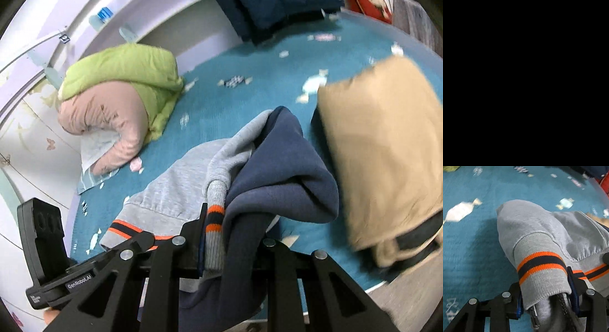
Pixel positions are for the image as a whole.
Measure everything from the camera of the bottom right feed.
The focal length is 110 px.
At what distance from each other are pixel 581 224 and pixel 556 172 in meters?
0.753

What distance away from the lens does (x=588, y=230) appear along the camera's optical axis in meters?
0.165

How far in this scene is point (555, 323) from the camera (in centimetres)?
8.0

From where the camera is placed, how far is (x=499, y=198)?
0.368m

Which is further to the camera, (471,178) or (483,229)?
(471,178)

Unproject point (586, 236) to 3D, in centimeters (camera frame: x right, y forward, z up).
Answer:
(9.7, 16.3, 2.0)

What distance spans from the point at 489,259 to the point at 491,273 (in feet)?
0.118

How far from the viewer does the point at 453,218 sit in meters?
0.274

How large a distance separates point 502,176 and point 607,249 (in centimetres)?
50.5

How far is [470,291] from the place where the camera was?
0.729ft

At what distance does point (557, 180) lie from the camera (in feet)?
2.036

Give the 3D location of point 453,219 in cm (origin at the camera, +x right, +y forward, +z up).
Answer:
(-21.7, 27.3, 8.1)

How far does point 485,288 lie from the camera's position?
239mm

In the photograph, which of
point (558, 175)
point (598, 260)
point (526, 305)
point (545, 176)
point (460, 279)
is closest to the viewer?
point (526, 305)

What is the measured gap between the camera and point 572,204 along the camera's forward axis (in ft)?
1.787

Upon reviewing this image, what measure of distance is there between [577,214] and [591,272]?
0.346ft

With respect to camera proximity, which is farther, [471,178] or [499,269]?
[471,178]

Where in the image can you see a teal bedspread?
(445, 242)
